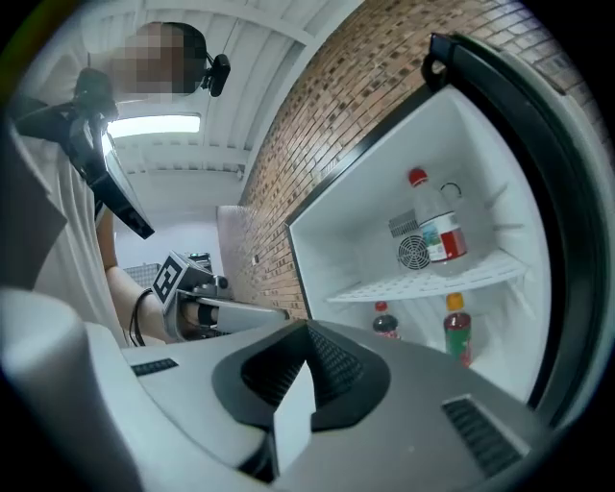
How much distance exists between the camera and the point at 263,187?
132.4 cm

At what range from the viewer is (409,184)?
0.238 m

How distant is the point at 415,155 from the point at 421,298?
32.0 cm

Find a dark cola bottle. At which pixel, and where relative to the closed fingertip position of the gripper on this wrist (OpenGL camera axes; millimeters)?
(384,322), offset (187, -126, -174)

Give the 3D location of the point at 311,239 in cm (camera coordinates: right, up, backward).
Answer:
(1.7, 1.0, -37.3)

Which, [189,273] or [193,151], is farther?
[193,151]

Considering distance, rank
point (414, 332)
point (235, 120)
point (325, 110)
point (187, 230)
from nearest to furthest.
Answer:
1. point (414, 332)
2. point (325, 110)
3. point (235, 120)
4. point (187, 230)

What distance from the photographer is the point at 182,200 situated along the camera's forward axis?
1739mm

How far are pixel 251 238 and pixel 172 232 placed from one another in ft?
13.042

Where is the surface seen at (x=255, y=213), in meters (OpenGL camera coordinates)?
(-0.571, 0.338, -1.577)

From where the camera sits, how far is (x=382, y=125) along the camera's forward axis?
13.8 centimetres

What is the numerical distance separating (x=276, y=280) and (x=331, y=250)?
101.0cm

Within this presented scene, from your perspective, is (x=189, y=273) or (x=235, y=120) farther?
(x=235, y=120)

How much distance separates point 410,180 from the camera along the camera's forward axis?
205 millimetres

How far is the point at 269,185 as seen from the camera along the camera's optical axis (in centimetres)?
122.1

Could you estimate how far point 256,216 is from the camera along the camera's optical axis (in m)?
1.557

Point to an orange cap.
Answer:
[455, 302]

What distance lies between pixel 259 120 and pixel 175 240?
14.768ft

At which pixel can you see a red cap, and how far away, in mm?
(417,177), 193 mm

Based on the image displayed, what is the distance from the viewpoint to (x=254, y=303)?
6.728 ft
